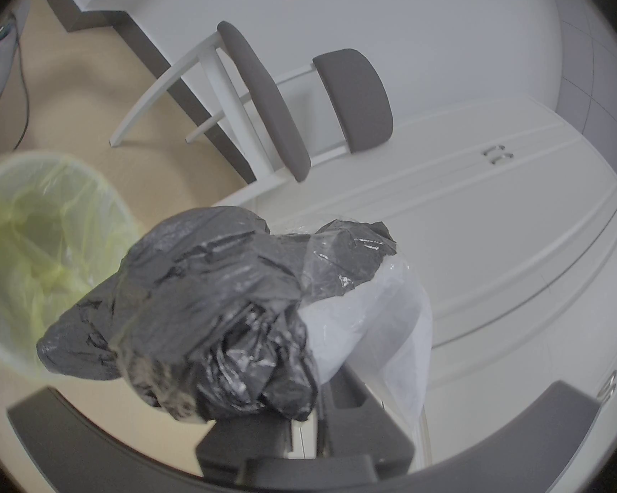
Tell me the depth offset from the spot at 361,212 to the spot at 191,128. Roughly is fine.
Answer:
About 0.17m.
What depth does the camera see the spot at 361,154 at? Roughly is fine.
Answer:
About 0.63m.
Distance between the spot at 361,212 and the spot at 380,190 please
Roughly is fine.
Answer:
About 0.10m.
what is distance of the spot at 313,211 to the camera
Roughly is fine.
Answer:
About 0.59m.
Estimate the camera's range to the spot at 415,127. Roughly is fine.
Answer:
About 0.61m.
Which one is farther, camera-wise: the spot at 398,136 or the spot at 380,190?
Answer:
The spot at 398,136.
